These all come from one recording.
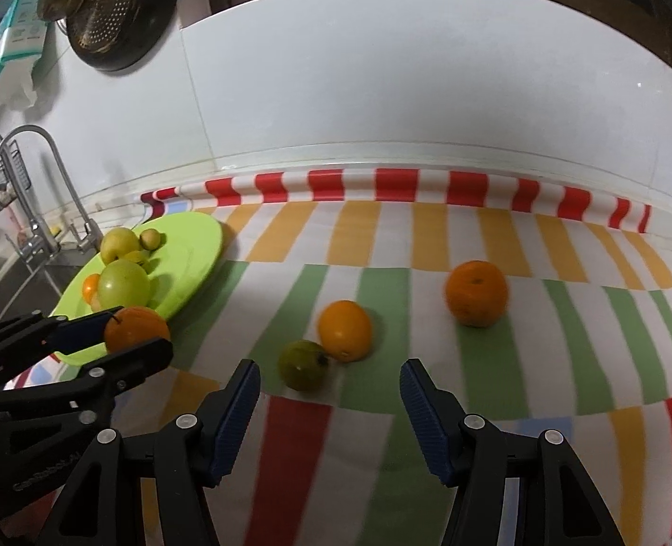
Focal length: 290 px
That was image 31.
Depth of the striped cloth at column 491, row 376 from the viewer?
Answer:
14.3 cm.
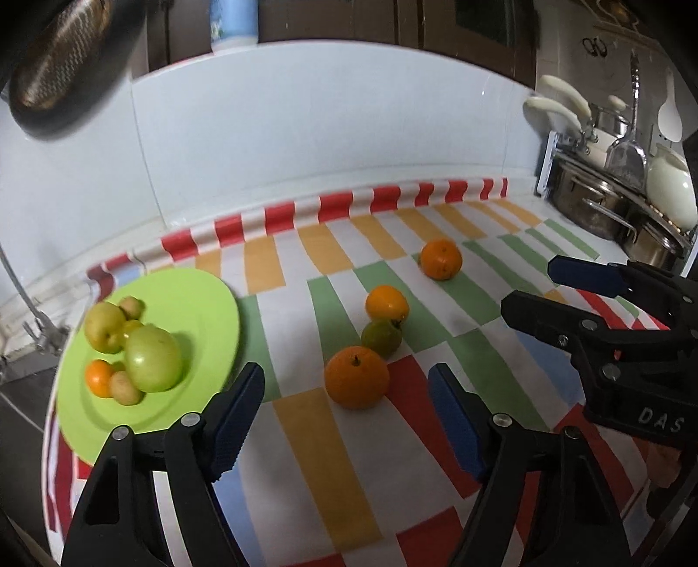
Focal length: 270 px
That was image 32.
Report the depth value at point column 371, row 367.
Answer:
15.3 cm.
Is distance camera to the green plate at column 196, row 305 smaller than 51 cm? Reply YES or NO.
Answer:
YES.
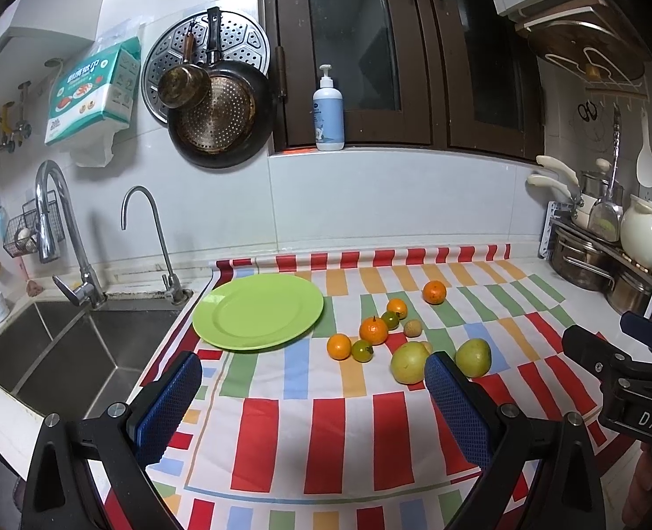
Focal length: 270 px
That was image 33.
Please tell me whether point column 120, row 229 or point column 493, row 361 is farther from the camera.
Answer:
Point column 120, row 229.
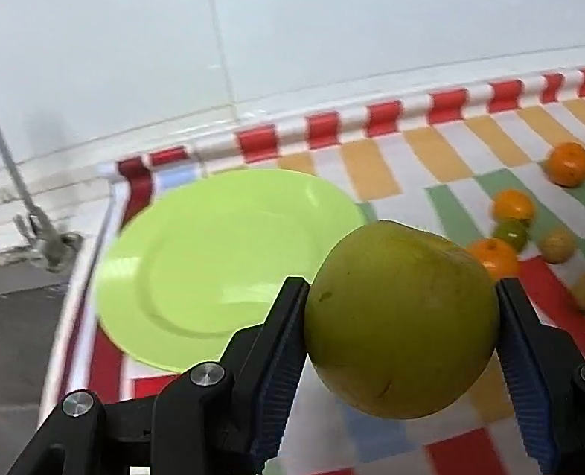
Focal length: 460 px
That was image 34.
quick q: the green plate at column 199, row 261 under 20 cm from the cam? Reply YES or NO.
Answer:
NO.
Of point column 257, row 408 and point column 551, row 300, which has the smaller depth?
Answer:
Point column 257, row 408.
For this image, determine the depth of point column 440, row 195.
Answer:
38.4 cm.
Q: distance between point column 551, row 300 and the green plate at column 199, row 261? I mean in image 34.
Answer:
26.9 cm.
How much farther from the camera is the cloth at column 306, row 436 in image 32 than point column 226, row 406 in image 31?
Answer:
7.2 cm.
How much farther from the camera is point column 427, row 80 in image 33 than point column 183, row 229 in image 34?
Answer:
9.9 cm.
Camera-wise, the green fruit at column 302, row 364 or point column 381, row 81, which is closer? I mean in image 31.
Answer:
The green fruit at column 302, row 364.
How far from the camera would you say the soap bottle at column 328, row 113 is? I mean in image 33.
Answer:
47.7 cm.
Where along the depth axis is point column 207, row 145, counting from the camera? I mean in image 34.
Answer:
46.0 cm.
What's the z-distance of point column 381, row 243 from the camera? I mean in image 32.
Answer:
31.0 cm.
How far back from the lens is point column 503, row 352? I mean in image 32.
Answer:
19.0 cm.
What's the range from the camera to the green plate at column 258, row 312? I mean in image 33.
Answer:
44.2 cm.
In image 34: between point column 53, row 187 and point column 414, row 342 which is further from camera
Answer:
Point column 53, row 187.
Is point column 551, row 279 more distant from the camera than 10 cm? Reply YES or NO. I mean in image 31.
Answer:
YES.
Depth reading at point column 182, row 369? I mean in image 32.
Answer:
17.0 cm.
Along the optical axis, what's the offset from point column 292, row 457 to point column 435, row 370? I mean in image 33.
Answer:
-11.4 cm.
